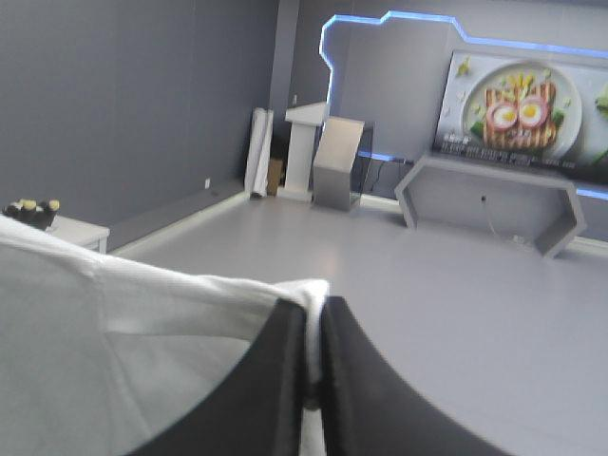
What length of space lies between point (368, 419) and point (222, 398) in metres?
0.02

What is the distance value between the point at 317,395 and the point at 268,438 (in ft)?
0.15

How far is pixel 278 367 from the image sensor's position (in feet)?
0.28

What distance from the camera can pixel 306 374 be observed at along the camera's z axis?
107mm

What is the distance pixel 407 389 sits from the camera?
78 mm

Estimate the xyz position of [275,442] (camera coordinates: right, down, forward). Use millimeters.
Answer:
(-4, 31, 62)

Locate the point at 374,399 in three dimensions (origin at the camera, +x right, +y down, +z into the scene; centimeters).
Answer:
(1.1, 3.0, 7.4)

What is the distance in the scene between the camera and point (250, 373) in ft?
0.27

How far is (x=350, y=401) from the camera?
0.07m

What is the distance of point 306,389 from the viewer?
0.11 m

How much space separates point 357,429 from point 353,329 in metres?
0.04

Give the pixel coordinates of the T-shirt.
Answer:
(115, 361)

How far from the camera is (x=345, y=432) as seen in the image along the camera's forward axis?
6.6 centimetres

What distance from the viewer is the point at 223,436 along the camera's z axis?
2.49 inches
